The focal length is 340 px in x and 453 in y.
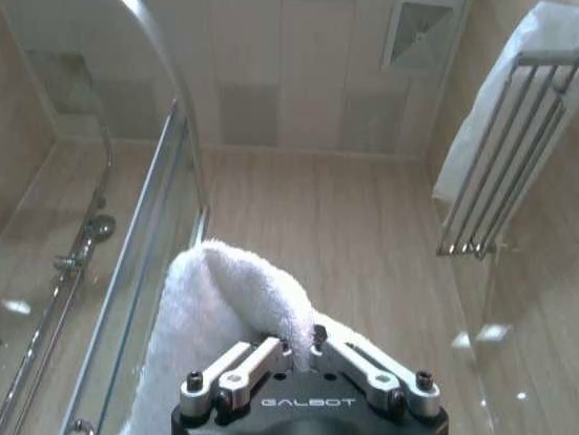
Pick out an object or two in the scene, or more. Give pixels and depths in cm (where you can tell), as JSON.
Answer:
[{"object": "towel", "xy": [219, 301]}, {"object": "wall rack", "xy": [496, 165], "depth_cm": 95.1}]

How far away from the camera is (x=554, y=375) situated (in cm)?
89.0

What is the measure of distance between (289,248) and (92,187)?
3.094ft

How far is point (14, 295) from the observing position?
1.25 metres

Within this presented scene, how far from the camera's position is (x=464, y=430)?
1113mm

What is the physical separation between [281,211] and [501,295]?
870 mm

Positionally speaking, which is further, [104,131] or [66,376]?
[104,131]

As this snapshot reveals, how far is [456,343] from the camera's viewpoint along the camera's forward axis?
1.27m

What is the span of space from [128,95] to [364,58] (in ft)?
3.52

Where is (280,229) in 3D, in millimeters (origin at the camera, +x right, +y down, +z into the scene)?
(-41, 39, 1494)

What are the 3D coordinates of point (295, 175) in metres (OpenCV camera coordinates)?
(0.031, -0.152, 1.660)

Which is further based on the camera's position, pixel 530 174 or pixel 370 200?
pixel 370 200

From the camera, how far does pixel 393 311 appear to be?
1326 mm

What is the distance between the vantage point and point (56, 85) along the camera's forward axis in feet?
4.18

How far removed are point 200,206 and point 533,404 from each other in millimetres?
1251

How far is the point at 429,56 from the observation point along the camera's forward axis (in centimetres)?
144.8

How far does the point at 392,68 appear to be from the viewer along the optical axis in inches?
58.29
